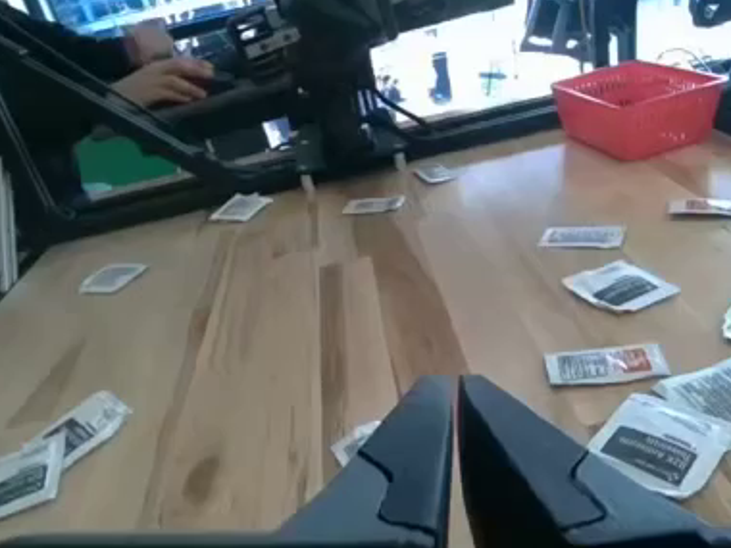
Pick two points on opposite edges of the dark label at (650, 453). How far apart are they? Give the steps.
Real size ≈ 3.5 cm
Opposite edges: (612, 435), (687, 470)
Size in pixels = sqrt((687 - 612)^2 + (470 - 435)^2) = 83 px
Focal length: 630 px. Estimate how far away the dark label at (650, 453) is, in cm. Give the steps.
Depth = focal length * real size / size in pixels = 630 * 3.5 / 83 = 26.6 cm
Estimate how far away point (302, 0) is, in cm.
49.0
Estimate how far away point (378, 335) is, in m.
0.413
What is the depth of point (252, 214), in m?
0.657
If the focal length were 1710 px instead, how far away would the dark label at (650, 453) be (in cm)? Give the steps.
Depth = focal length * real size / size in pixels = 1710 * 3.5 / 83 = 72.1 cm
